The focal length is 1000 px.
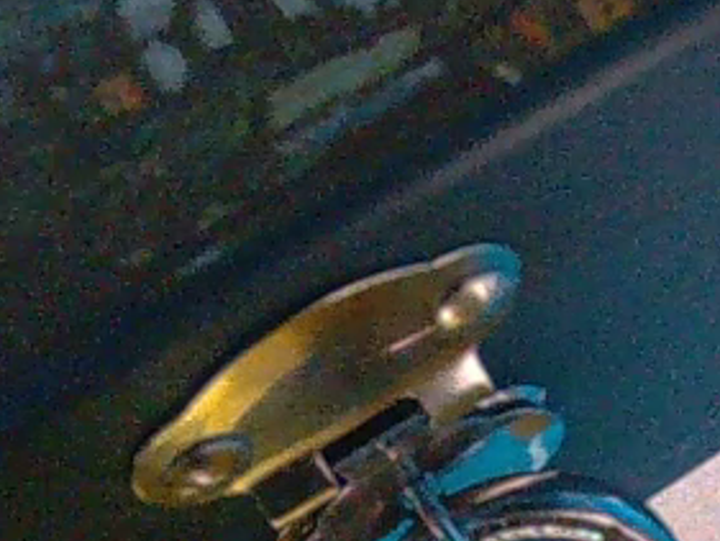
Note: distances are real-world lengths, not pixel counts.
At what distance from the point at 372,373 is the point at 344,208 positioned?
0.51 inches

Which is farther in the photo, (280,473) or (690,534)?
(690,534)

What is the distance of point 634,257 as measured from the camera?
7.6 cm

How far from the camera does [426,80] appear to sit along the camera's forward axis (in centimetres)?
6.2

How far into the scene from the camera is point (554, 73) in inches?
2.47

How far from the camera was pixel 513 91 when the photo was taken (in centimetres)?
6.2

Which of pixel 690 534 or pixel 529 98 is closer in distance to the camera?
pixel 529 98

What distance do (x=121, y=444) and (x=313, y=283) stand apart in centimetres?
1.6

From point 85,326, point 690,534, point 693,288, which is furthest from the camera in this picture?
point 690,534

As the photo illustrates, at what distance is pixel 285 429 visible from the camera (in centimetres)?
7.0

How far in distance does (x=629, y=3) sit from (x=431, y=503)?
0.037 metres

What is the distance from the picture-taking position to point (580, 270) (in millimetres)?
74

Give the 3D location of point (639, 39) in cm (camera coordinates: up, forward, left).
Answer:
(1.5, 6.3, -1.8)

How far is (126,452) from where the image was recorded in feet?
0.219

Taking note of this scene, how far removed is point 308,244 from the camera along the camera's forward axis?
0.204 feet

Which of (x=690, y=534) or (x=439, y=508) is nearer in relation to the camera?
(x=439, y=508)

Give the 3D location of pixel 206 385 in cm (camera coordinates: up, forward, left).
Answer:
(-0.7, 6.6, 1.0)

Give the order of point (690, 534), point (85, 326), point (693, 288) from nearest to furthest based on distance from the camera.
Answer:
point (85, 326), point (693, 288), point (690, 534)

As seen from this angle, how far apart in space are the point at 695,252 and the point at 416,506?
0.102 feet

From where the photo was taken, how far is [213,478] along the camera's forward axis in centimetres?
7.0

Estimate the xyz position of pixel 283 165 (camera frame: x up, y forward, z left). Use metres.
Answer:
(0.006, 0.062, 0.004)

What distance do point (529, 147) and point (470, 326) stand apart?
0.014m
